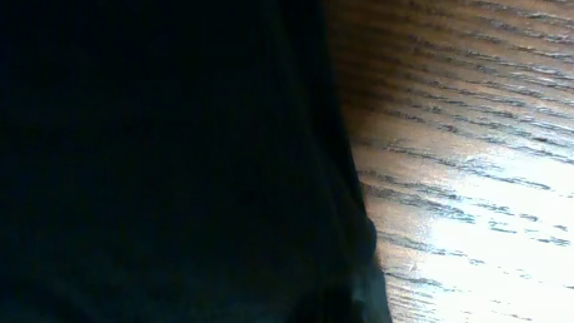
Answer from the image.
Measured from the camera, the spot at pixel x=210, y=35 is 8 centimetres away.
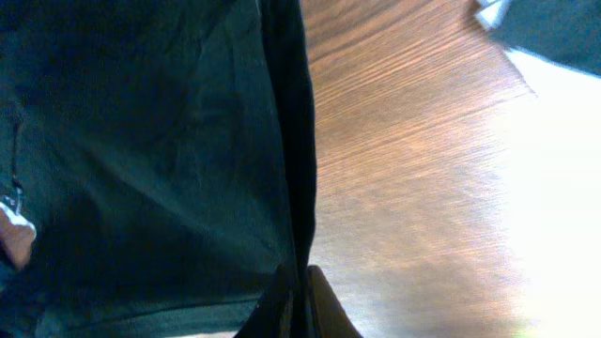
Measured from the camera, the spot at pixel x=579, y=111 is 17 centimetres away.
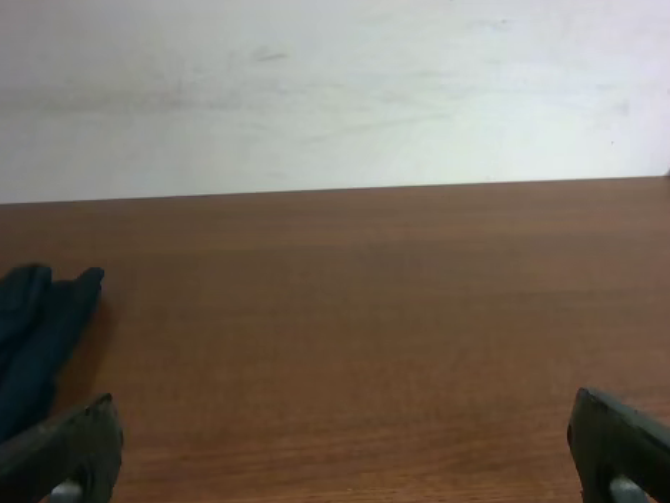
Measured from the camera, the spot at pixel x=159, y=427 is 30 centimetres away.
